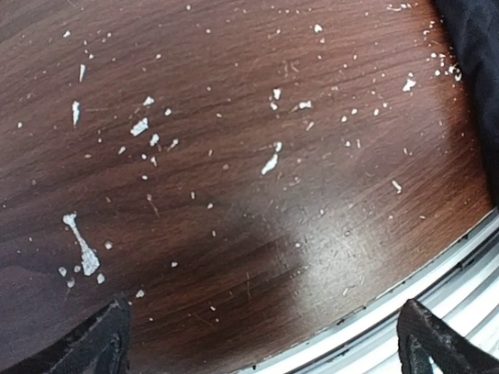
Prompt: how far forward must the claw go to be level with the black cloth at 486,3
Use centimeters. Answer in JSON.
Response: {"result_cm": 15}

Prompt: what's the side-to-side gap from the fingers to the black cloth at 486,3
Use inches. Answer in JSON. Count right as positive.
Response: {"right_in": 7}

